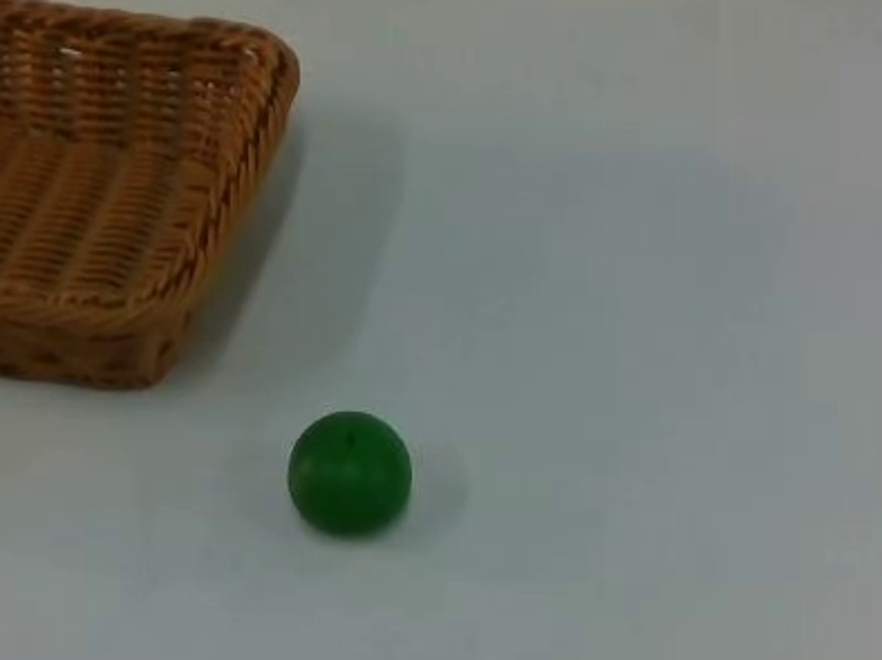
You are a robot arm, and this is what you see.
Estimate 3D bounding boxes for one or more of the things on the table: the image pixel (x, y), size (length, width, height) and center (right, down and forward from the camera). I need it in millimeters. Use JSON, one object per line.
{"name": "green ball", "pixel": [350, 475], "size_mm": [40, 32, 37], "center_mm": [-30, 55, 465]}

